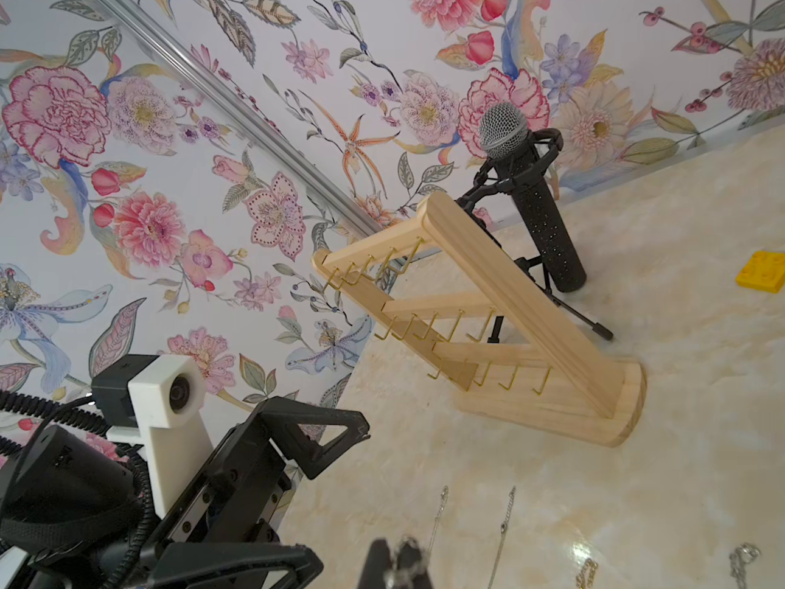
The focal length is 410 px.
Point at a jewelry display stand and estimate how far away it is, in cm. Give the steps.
Position in the image: (579, 385)
Endpoints: (376, 235), (616, 445)
Apparent span = √((616 - 376)² + (445 - 235)²) = 319 px
Physical span ≈ 28.7 cm
Depth = focal length × physical span / apparent span = 410 × 28.7 / 319 = 36.9 cm
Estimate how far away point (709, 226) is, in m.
0.431
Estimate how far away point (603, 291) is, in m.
0.493
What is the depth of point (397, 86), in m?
0.648
